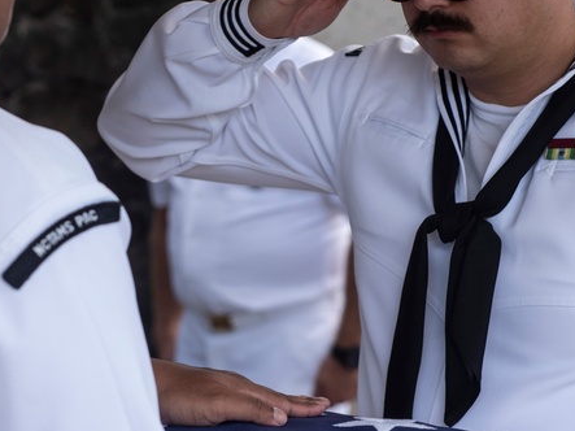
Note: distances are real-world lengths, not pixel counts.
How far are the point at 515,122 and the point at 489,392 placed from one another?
0.45m

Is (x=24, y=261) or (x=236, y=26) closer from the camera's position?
(x=24, y=261)

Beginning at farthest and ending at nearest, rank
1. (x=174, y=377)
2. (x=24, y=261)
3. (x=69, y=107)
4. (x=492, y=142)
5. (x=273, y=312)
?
(x=69, y=107) > (x=273, y=312) > (x=492, y=142) > (x=174, y=377) > (x=24, y=261)

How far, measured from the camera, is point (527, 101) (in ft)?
7.80

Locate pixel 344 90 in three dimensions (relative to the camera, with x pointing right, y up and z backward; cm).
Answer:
(11, 24, -258)

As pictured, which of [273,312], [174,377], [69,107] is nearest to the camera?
[174,377]

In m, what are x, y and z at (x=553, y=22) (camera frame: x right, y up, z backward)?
(0.47, 0.34, -2.35)

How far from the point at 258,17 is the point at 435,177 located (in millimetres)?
449

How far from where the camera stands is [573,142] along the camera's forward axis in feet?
7.26

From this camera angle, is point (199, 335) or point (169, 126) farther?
point (199, 335)

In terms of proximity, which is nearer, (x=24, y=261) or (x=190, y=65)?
(x=24, y=261)

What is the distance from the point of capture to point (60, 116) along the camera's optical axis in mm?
5512

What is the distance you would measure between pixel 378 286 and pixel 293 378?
1.93 metres

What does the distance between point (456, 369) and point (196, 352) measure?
7.76 ft

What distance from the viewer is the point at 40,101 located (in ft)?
18.1

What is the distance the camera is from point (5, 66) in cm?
551

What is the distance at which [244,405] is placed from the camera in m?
1.91

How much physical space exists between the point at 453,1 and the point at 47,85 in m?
3.52

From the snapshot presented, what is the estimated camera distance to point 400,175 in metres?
2.39

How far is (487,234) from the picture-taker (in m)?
2.16

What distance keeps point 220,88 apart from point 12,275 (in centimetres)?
124

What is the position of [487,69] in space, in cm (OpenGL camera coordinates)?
(35, 25, -230)

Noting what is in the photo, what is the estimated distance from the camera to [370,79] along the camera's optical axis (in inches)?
101
